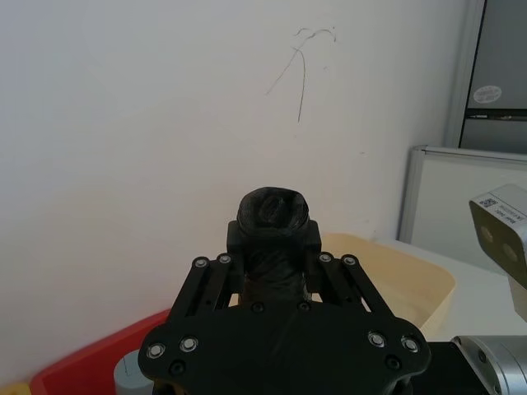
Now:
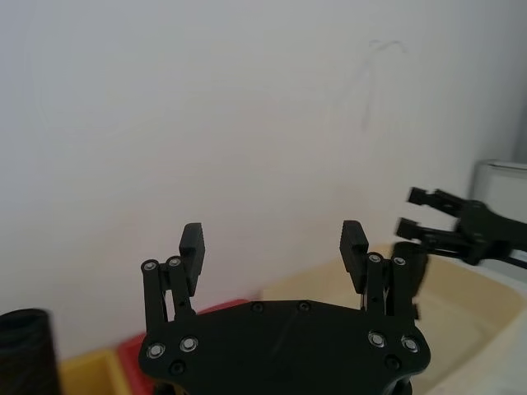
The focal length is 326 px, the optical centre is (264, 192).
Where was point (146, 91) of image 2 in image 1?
[40, 83]
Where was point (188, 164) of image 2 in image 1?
[104, 165]
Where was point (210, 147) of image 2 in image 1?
[128, 145]
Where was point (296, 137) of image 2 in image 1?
[227, 130]
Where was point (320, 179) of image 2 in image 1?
[256, 173]
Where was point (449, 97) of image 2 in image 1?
[381, 85]
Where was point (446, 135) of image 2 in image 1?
[381, 123]
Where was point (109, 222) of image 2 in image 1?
[8, 237]
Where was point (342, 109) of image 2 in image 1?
[274, 100]
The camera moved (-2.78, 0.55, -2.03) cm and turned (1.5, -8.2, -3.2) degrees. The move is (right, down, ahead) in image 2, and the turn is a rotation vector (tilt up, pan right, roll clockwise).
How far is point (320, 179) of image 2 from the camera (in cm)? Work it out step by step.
Same point in image 1: (256, 173)
Lens distortion: small
With the camera's turn undone = (256, 173) rotated by (-1.5, 8.2, 3.2) degrees = (304, 182)
Disparity in x = 304 - 320 = -16 px
Pixels from centre = 304 - 264 = 40 px
Depth = (focal length * move right - pixels from centre * move ahead) / disparity = (326 * (-2.78) - 40 * (-2.03)) / (-16) = (-906.28 - (-81.2)) / (-16) = -825.08 / (-16) = 51.6 cm
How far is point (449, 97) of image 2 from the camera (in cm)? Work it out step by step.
Same point in image 1: (381, 85)
Lens distortion: small
With the camera's turn undone = (381, 85) rotated by (-1.5, 8.2, 3.2) degrees = (442, 96)
Disparity in x = 442 - 449 = -7 px, too small to triangulate
Depth by eye: about 64.7 cm
